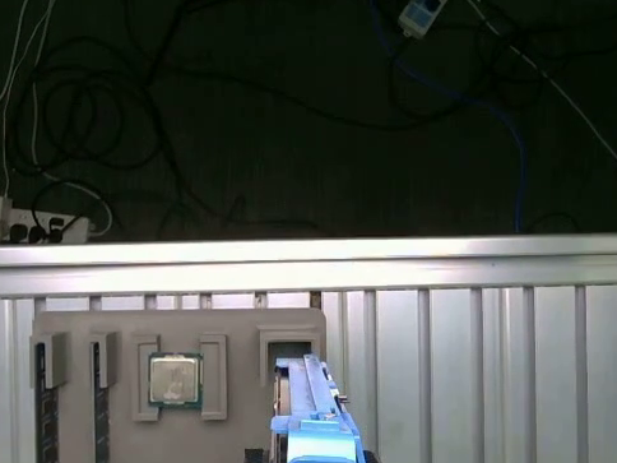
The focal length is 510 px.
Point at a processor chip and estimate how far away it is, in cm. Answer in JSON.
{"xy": [174, 378], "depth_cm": 34.5}
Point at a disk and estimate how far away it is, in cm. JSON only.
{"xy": [318, 454], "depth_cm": 12.1}
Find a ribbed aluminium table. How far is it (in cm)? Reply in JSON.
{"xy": [541, 399], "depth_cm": 37.7}
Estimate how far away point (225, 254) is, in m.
0.367
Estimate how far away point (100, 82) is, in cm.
119.5
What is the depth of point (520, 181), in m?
1.240
